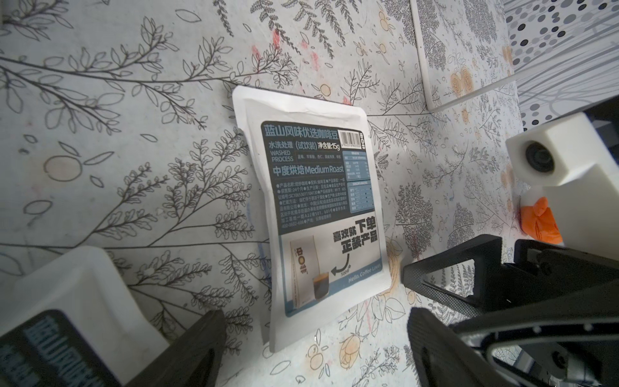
Prompt: Operator here: in the gripper camera, should I jog up or down to aim at the blue-grey pouch at x=321, y=207?
Response: up

Prompt: Moving forward 3 cm along where it's aimed, does the hand stay short of the blue-grey pouch at x=321, y=207? (Y/N)
Response: Y

